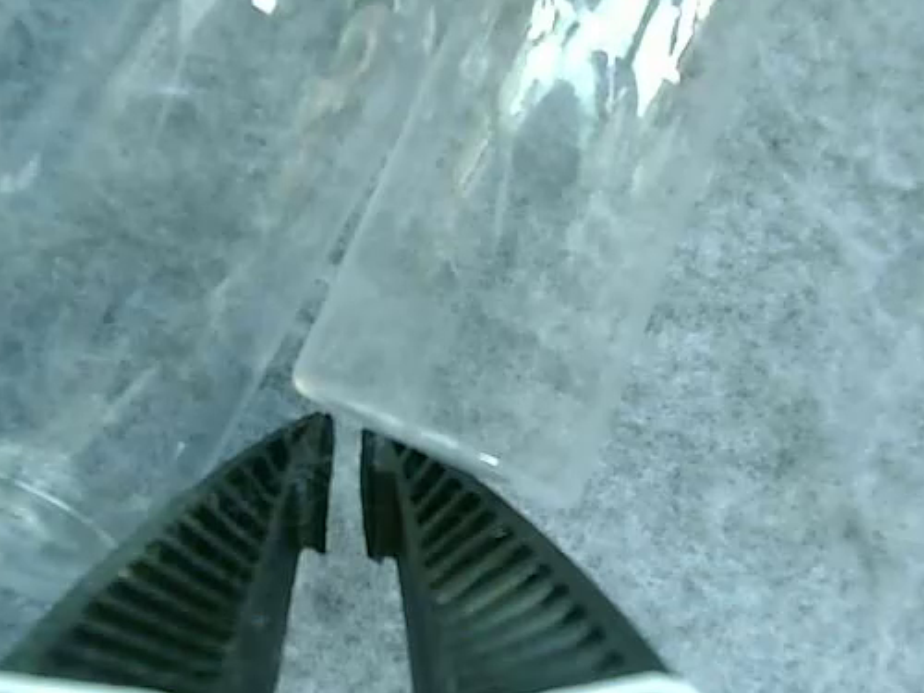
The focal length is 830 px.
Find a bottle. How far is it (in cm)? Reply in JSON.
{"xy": [481, 322], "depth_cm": 13.5}
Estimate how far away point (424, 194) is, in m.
0.135
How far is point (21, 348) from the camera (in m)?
0.123
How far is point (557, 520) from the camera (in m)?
0.136
